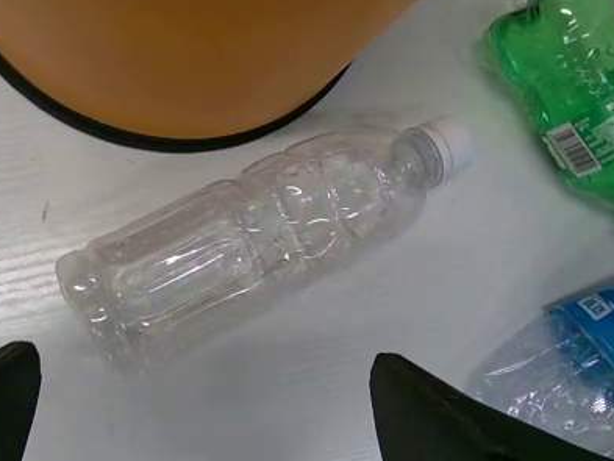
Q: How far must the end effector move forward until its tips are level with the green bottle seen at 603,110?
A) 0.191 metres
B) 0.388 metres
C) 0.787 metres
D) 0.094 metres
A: A) 0.191 metres
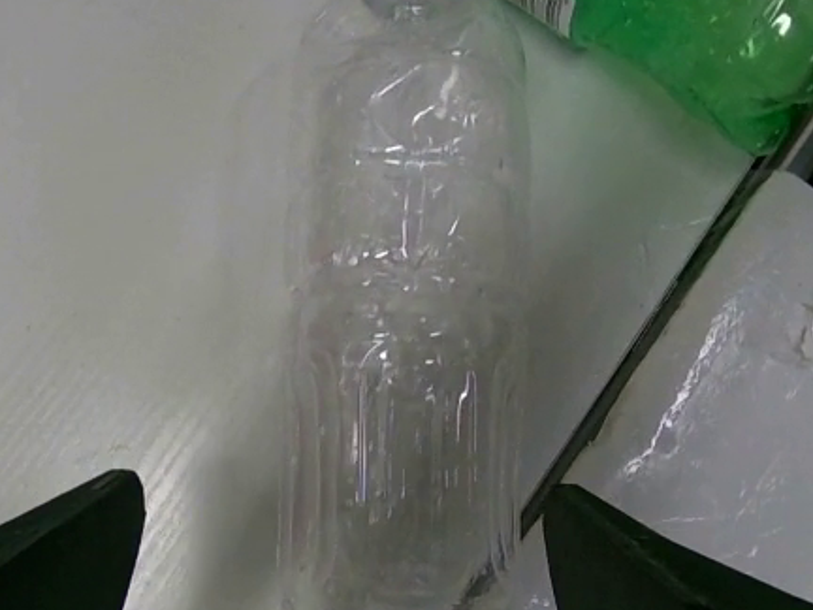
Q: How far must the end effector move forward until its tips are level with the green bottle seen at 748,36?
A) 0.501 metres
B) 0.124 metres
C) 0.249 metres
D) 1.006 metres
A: B) 0.124 metres
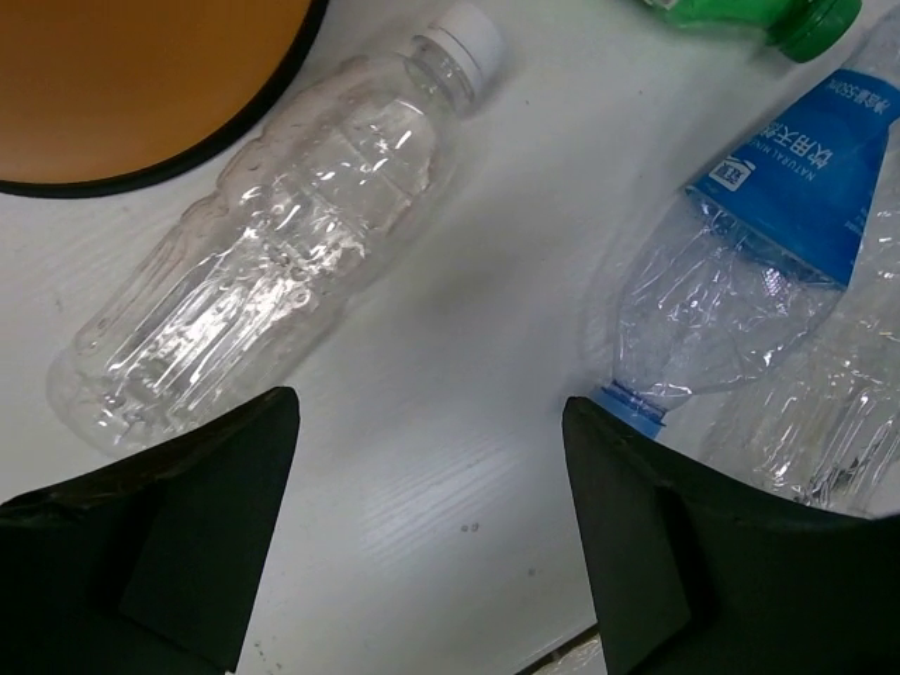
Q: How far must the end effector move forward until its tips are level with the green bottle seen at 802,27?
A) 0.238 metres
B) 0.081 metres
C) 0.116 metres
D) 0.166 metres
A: D) 0.166 metres
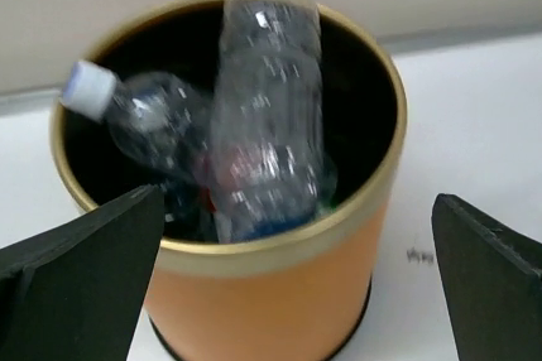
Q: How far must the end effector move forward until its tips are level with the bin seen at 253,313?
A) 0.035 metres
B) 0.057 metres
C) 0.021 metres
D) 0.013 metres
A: A) 0.035 metres
